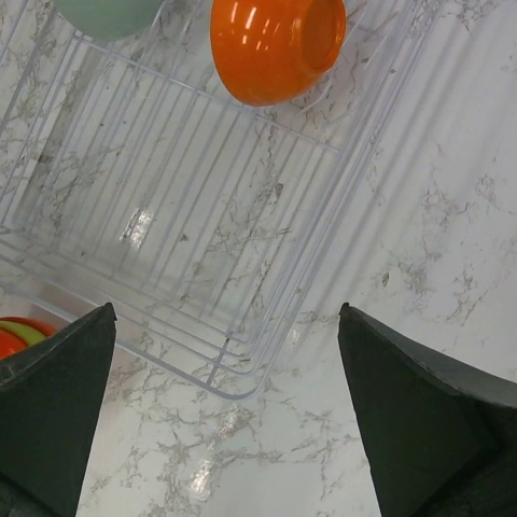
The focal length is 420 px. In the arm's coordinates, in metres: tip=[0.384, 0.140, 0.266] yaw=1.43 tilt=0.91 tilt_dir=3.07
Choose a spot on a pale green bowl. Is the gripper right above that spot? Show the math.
Pale green bowl: at (109, 21)
Where the gripper would land: (252, 291)
Offset right in the image ≈ -0.109 m
Offset up in the image ≈ 0.220 m
Image right, in the arm's axes = (cos(yaw), sin(yaw)) = (cos(1.43), sin(1.43)) = (0.140, 0.990)
Image up, in the arm's axes = (-sin(yaw), cos(yaw)) = (-0.990, 0.140)
Move = offset right × image right + offset up × image up = -0.109 × (0.140, 0.990) + 0.220 × (-0.990, 0.140) = (-0.233, -0.077) m
Target = tip + move = (0.384, 0.140) + (-0.233, -0.077) = (0.151, 0.063) m
Distance to move = √((-0.233)² + (-0.077)²) = 0.245 m
Lined up (within 0.02 m)? 0.245 ≥ 0.02, so no
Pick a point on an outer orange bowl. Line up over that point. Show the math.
Outer orange bowl: at (274, 47)
Where the gripper would land: (252, 291)
Offset right in the image ≈ 0.021 m
Offset up in the image ≈ 0.171 m
Image right, in the arm's axes = (cos(yaw), sin(yaw)) = (cos(1.43), sin(1.43)) = (0.140, 0.990)
Image up, in the arm's axes = (-sin(yaw), cos(yaw)) = (-0.990, 0.140)
Move = offset right × image right + offset up × image up = 0.021 × (0.140, 0.990) + 0.171 × (-0.990, 0.140) = (-0.166, 0.045) m
Target = tip + move = (0.384, 0.140) + (-0.166, 0.045) = (0.218, 0.185) m
Distance to move = √((-0.166)² + 0.045²) = 0.172 m
Lined up already (within 0.02 m)? 0.172 ≥ 0.02, so no
